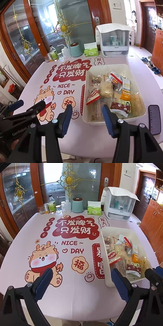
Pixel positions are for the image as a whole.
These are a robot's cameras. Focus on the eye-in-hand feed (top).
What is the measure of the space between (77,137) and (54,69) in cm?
60.6

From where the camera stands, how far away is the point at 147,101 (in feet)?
0.93

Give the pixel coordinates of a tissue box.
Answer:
(91, 52)

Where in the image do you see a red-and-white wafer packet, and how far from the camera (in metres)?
(93, 95), 0.320 metres

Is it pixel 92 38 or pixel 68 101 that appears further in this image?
pixel 92 38

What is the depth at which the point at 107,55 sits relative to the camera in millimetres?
631

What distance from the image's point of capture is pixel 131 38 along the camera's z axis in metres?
2.19

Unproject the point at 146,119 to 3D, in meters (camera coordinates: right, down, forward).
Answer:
(0.302, 0.172, 0.225)

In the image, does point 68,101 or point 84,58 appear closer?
point 68,101

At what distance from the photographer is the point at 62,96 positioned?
44.6 centimetres

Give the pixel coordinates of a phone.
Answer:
(154, 119)

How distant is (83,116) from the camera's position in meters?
0.25

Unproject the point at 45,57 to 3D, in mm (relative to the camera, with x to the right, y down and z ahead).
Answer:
(-445, -293, 832)

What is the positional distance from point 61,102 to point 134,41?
3.38m

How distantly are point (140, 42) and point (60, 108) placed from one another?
11.527ft

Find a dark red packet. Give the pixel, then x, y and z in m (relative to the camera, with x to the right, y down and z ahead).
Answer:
[120, 106], at (0.153, 0.100, 0.265)

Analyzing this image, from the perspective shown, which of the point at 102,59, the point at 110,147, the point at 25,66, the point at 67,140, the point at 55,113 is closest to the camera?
the point at 110,147

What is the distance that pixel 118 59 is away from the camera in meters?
0.58

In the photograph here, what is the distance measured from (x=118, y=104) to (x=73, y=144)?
0.26 metres

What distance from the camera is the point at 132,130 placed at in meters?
0.06

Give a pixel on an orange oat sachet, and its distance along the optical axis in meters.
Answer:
[125, 93], 0.301 meters

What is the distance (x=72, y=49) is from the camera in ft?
2.34
